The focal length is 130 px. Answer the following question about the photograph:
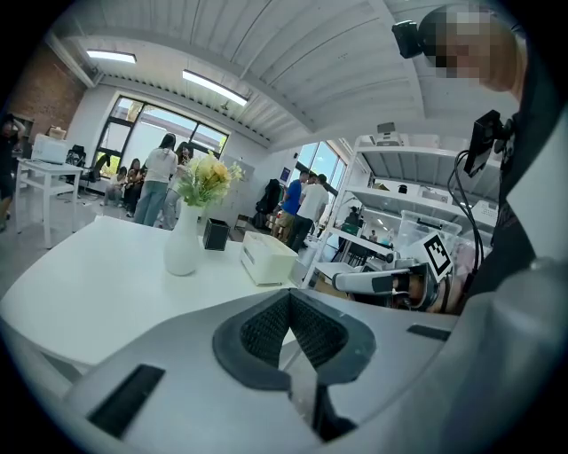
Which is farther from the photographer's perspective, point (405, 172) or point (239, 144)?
point (239, 144)

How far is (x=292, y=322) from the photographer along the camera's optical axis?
0.318ft

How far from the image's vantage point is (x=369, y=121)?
1507mm

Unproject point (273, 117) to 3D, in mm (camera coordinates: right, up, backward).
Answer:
(-282, 2382, -2481)

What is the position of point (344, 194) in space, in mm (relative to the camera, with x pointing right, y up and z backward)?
(540, 284, -1170)

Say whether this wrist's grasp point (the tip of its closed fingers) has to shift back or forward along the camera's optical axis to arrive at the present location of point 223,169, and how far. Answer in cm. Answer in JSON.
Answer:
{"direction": "forward", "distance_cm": 20.3}

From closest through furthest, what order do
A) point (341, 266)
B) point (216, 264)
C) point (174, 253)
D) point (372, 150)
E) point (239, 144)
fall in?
point (174, 253) → point (216, 264) → point (372, 150) → point (341, 266) → point (239, 144)

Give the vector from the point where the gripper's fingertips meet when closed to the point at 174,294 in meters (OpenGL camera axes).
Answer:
(-0.267, -0.109, -0.125)

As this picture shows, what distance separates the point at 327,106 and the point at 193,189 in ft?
8.309

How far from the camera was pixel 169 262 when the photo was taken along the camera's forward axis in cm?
28.2

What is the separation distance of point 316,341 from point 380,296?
145mm

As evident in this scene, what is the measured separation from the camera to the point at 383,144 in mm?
1087

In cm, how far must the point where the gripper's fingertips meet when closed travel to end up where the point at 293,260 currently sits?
34.4

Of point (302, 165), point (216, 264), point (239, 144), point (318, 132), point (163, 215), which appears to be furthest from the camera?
point (302, 165)

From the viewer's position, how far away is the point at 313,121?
225.6 cm

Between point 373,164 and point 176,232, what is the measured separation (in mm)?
1703

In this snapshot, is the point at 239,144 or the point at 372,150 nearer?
the point at 372,150

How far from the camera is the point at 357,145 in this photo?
111.0cm

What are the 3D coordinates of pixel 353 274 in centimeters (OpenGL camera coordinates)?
(8.8, -6.5, -16.0)

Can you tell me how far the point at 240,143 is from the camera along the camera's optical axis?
3.201 meters

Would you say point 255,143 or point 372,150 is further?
point 255,143

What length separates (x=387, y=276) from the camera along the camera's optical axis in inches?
5.50

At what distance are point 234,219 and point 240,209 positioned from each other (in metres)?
0.299

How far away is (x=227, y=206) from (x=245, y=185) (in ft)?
2.322

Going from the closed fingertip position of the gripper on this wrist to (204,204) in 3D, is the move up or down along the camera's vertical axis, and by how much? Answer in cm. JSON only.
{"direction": "up", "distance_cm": 10.7}

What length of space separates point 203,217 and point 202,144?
199.6 cm

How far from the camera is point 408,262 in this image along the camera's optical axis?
0.482 ft
